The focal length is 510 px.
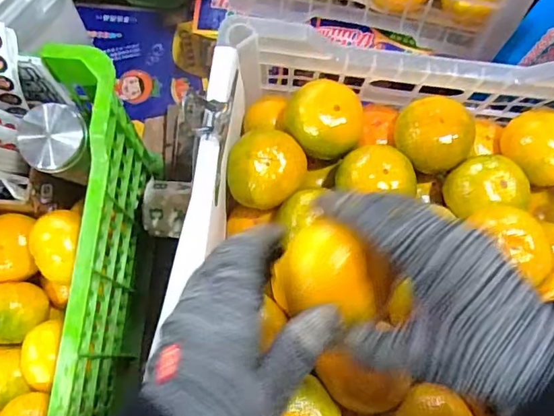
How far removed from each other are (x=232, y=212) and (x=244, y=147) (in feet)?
0.25

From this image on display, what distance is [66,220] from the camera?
479mm

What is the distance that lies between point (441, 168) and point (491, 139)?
7.6 centimetres

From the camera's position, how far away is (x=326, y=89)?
1.494 feet

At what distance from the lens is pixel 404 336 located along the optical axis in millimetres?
268

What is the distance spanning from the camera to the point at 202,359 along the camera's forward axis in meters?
0.25

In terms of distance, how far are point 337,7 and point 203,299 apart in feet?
1.60

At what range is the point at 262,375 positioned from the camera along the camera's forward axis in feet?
0.83

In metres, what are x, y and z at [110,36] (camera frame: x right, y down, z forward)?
(-0.246, -0.253, 0.751)

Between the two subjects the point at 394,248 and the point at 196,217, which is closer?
the point at 394,248

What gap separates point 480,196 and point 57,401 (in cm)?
38.6

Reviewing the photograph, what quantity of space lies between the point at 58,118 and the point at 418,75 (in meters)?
0.33

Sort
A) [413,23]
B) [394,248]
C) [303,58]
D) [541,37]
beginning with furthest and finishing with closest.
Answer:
[413,23]
[541,37]
[303,58]
[394,248]

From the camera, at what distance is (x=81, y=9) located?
75.3 cm

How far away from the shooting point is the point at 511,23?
59.8 cm

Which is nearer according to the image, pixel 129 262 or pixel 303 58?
pixel 303 58

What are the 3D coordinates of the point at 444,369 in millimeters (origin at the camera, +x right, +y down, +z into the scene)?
(84, 81, 254)

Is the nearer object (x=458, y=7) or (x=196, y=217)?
(x=196, y=217)

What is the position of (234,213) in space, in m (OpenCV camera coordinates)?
(-0.040, 0.005, 0.484)

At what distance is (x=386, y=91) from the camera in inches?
19.03

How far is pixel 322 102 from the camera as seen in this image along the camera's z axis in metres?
0.45

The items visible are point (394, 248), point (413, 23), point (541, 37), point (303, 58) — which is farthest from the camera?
point (413, 23)

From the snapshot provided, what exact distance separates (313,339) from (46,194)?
0.38 metres
